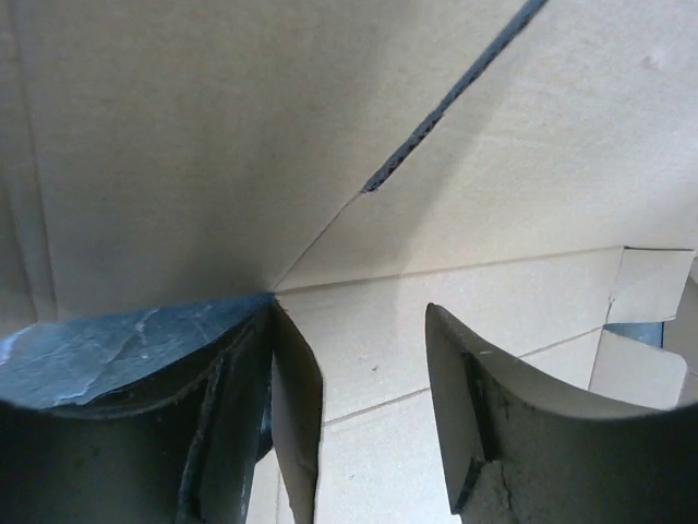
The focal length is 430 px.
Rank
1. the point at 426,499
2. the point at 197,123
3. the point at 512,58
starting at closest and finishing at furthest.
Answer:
the point at 197,123
the point at 512,58
the point at 426,499

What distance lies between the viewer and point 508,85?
0.444 feet

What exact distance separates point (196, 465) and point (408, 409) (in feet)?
0.48

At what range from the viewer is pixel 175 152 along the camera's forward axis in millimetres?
103

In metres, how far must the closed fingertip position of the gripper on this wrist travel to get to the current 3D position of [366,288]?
0.03

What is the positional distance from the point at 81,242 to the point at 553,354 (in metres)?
0.26

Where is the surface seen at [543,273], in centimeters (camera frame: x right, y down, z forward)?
(10.5, 0.6, 23.7)

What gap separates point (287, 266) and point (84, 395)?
73 mm

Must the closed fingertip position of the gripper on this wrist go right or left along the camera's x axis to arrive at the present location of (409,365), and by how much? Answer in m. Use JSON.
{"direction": "right", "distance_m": 0.028}

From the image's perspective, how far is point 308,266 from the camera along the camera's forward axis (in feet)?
0.51

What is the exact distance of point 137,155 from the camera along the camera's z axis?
10.0cm

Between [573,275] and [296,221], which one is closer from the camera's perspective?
[296,221]

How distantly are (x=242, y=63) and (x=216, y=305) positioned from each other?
7.9 cm

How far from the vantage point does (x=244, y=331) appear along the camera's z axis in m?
0.12

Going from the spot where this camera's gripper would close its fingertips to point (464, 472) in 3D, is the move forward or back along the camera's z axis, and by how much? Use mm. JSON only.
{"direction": "back", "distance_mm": 49}

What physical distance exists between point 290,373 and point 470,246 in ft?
0.34

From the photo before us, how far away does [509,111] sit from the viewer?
144 mm

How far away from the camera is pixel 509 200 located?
182 mm

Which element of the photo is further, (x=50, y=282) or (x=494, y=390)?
(x=50, y=282)

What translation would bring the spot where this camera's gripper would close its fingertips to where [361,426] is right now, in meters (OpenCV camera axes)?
(0.005, 0.054, 0.042)

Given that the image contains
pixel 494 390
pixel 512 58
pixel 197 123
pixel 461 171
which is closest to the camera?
pixel 494 390

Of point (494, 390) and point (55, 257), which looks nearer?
point (494, 390)

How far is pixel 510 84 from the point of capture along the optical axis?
136 mm

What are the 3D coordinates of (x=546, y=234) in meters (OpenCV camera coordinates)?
(0.098, -0.015, 0.219)

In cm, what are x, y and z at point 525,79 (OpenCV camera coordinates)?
(5.5, -5.9, 13.7)

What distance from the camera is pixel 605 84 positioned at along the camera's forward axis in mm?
158
